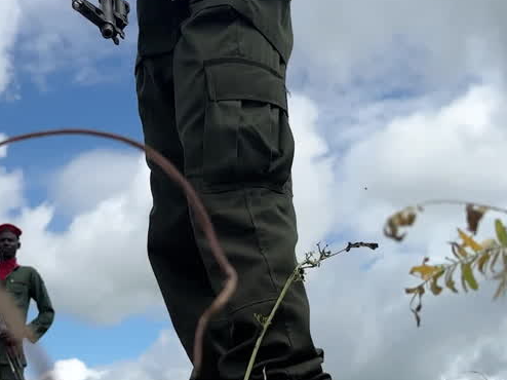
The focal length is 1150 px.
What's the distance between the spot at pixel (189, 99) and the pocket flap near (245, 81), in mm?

126

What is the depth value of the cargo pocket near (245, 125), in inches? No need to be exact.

89

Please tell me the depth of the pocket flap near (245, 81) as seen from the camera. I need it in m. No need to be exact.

2.32

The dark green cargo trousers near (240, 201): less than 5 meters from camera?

Yes.

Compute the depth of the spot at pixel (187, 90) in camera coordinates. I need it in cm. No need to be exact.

238

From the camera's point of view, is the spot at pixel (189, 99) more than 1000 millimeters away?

Yes.

